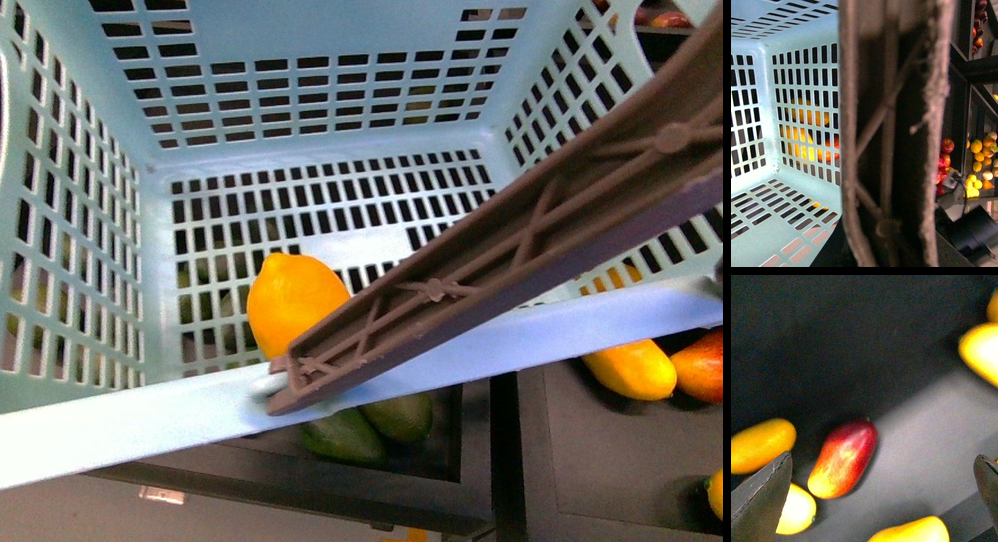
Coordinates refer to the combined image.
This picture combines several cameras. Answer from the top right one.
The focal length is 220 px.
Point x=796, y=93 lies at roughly twelve inches from the camera.
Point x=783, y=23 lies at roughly nine inches from the camera.
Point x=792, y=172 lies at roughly fourteen inches from the camera.
